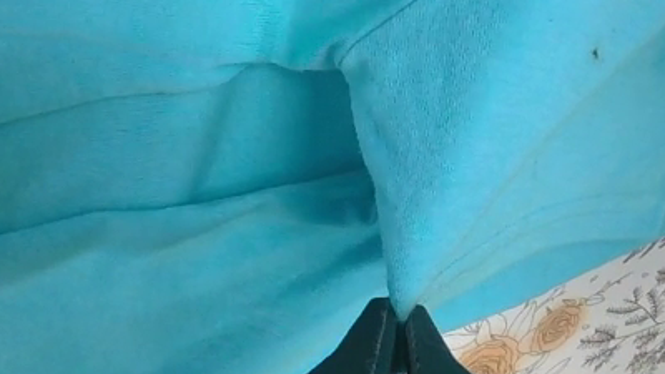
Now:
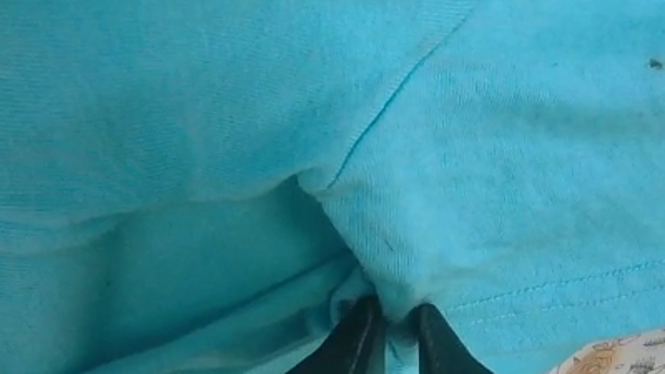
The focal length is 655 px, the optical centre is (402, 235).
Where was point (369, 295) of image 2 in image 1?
moved
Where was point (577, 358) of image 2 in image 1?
[549, 308]
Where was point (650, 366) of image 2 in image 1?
[612, 334]
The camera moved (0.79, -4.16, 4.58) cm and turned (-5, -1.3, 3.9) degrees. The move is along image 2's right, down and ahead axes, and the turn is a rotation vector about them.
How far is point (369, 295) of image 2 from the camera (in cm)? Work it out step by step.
Match in image 1: it moved, so can't triangulate
Depth by eye ≈ 14.2 cm
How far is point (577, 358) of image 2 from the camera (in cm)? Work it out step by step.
Match in image 1: (549, 308)
Lens distortion: small
Without the rotation = (549, 308) rotated by (5, 1.3, -3.9) degrees = (567, 240)
Parallax in y = 240 - 358 = -118 px
Pixels from centre = 240 - 235 = 5 px
Depth = (focal length * move down - pixels from centre * move ahead) / parallax = (655 * (-4.16) - 5 * 4.58) / (-118) = (-2724.8 - 22.9) / (-118) = -2747.7 / (-118) = 23.3 cm
